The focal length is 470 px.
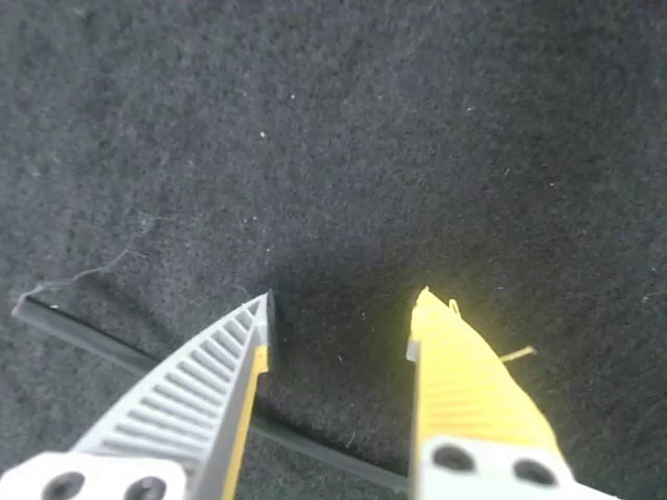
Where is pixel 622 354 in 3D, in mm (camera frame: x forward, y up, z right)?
(148, -35, 94)

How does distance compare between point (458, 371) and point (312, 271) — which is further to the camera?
point (312, 271)

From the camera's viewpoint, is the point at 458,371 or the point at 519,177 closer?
the point at 458,371

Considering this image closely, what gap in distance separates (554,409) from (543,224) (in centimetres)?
6.0

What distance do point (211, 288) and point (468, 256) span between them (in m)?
0.08

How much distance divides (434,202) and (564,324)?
5.6 centimetres

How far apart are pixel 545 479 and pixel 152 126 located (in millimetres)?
120

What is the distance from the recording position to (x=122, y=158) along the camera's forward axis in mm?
132

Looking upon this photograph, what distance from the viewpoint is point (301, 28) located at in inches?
5.00

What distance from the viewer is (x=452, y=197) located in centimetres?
13.7

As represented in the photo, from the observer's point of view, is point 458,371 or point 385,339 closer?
point 458,371

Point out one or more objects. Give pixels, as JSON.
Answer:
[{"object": "thin black cable", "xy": [95, 338]}]

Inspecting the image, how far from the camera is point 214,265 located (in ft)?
0.46

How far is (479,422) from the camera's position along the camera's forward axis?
0.08m

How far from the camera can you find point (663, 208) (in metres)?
0.14

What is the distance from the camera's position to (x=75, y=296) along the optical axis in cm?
13.9

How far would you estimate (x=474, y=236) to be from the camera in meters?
0.14

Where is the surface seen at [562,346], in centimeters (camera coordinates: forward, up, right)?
(14.7, -3.2, 7.4)
